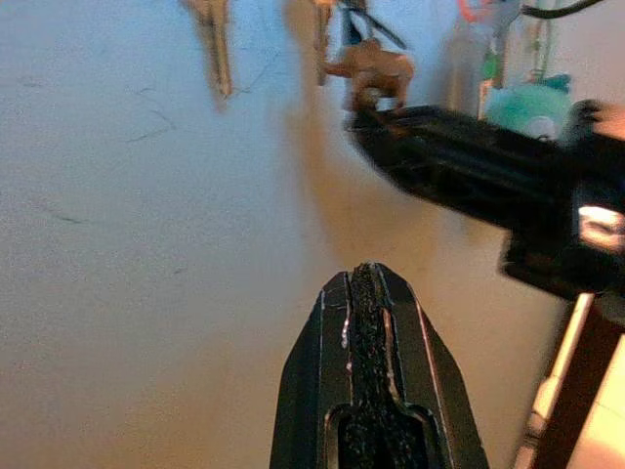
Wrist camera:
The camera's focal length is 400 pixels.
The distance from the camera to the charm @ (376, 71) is fourteen centimetres.
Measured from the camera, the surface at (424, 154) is fourteen centimetres away.
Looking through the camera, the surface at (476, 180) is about thirteen centimetres away.
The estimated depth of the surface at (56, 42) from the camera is thirteen centimetres.
